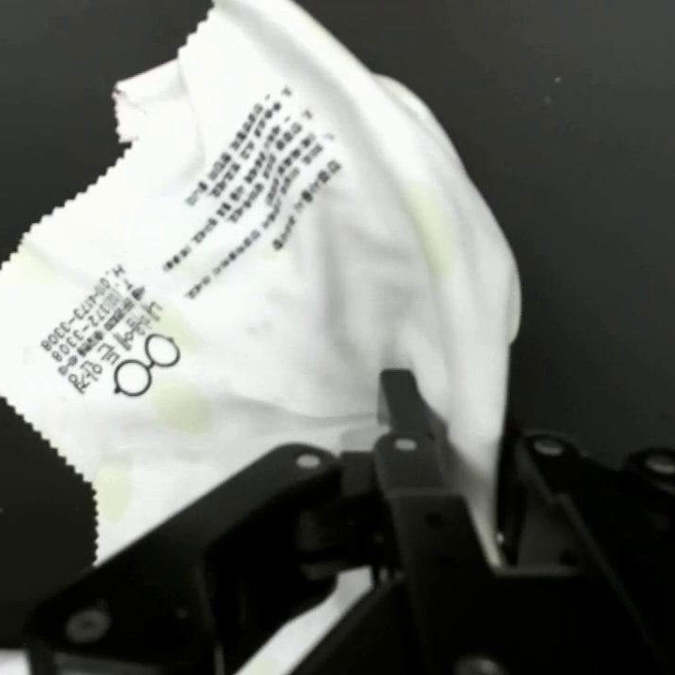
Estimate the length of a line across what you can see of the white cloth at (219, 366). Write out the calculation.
Actual size ≈ 13.2 cm
Edge pixels: (75, 468), (474, 186)
Apparent size = √((474 − 75)² + (468 − 186)²) = 489 px
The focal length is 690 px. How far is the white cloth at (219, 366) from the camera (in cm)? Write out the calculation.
Depth = focal length × actual size / apparent size = 690 × 13.2 / 489 = 18.6 cm
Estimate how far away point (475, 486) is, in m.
0.143
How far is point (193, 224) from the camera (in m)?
0.177
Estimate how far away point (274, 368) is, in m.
0.178
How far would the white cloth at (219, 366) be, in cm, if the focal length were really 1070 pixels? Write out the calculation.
Depth = focal length × actual size / apparent size = 1070 × 13.2 / 489 = 28.9 cm
